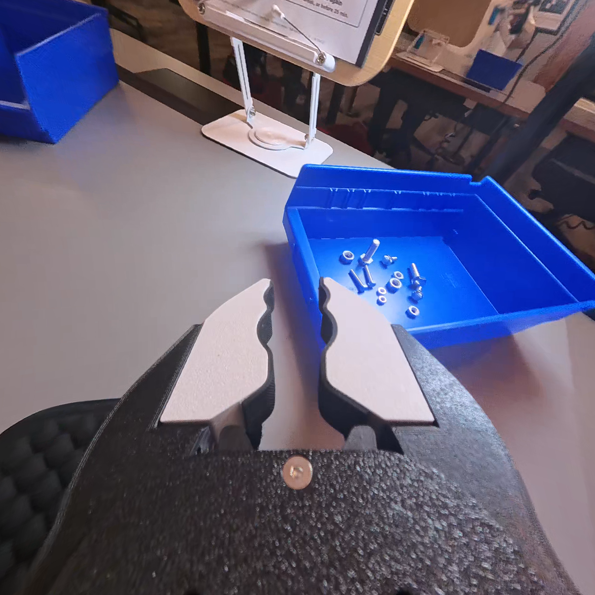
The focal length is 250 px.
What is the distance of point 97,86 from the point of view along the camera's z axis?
1.473ft

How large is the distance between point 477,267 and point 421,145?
199.1 centimetres

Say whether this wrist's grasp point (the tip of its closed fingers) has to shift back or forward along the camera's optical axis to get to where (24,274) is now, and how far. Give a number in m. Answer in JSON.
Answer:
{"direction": "forward", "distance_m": 0.110}

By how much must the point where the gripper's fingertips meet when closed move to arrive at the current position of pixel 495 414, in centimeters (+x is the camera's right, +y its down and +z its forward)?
(21.2, 13.3, 12.3)

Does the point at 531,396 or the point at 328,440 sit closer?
the point at 328,440

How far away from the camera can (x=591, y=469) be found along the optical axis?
0.254m

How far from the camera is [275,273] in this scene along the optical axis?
31.7 cm

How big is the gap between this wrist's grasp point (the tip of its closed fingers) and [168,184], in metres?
0.338

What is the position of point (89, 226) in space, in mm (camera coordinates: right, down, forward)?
(-252, -86, 302)

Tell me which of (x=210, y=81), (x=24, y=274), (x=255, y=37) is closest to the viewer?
(x=24, y=274)

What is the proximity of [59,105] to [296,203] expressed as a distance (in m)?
0.394

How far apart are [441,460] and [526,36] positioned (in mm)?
2884

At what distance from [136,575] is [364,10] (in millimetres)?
474

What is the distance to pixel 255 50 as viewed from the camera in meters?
1.903

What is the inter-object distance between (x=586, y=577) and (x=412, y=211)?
393 mm

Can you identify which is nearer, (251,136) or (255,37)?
(255,37)

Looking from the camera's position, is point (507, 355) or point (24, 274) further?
point (507, 355)

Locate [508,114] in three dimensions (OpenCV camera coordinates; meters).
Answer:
(1.001, -0.869, 1.187)

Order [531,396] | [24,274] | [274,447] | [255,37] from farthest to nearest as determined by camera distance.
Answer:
[255,37]
[531,396]
[24,274]
[274,447]

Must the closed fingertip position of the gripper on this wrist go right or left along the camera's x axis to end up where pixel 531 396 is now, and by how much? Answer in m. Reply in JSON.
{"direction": "right", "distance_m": 0.271}

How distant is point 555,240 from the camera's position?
0.949ft

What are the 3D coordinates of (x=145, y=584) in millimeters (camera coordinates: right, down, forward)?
(-23, 43, 37)

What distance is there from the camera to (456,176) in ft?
1.117

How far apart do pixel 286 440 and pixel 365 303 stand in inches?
6.61

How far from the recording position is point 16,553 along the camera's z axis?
0.142m

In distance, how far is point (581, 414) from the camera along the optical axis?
287 millimetres

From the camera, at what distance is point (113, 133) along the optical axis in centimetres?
41.6
